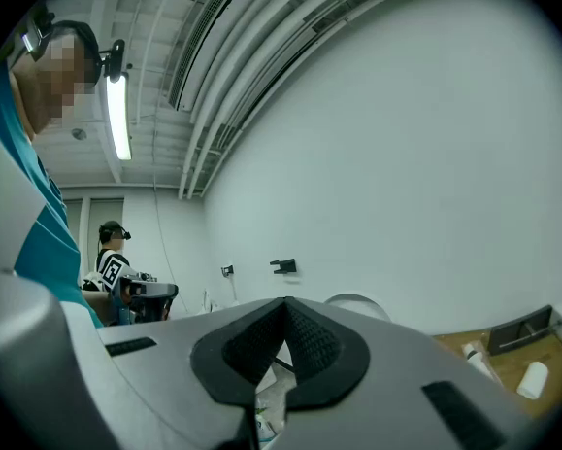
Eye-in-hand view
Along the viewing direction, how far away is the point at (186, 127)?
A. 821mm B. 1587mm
B. 1587mm
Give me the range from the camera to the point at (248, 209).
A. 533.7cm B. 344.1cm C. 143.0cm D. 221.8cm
C. 143.0cm
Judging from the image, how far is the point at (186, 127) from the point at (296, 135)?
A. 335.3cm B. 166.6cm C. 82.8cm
B. 166.6cm
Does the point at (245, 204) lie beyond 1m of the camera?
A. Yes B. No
A. Yes
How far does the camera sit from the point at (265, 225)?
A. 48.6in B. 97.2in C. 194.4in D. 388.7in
A. 48.6in
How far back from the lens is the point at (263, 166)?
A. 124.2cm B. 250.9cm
A. 124.2cm
